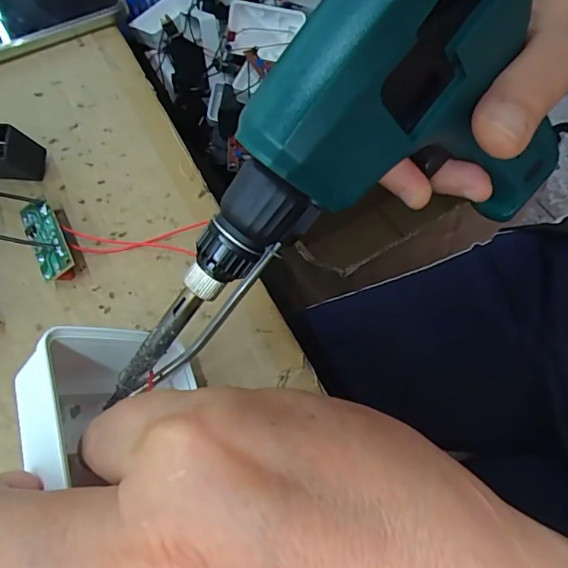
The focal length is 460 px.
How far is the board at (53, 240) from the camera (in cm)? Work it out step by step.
Endpoints: (28, 203), (59, 277)
Real span ≈ 3.7 cm
Span in the image = √((59 − 28)² + (277 − 203)²) = 80 px
Distance = focal length × real span ÷ span in the image = 460 × 3.7 ÷ 80 = 21.3 cm
